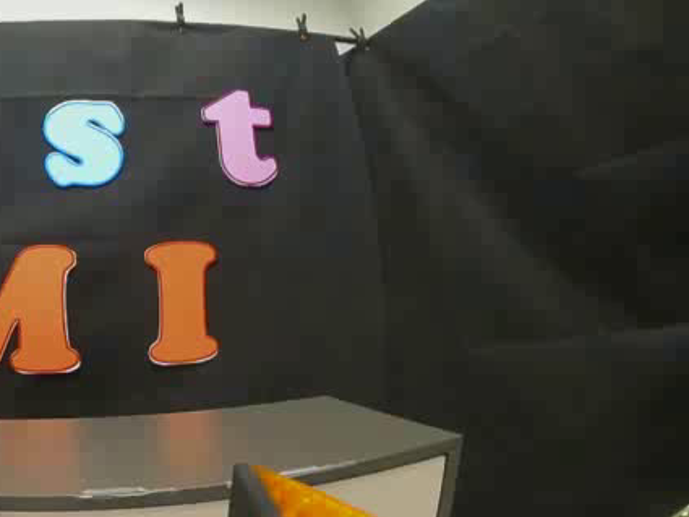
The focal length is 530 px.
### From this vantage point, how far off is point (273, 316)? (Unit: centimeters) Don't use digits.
one hundred twenty-nine centimetres

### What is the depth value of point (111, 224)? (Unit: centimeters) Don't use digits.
one hundred twelve centimetres

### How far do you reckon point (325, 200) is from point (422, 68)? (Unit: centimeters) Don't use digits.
fifty-one centimetres

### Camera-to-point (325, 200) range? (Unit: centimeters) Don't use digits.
one hundred forty-three centimetres

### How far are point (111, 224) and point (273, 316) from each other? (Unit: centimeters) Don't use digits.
forty-seven centimetres

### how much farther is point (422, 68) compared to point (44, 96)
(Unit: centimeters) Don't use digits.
thirty-one centimetres

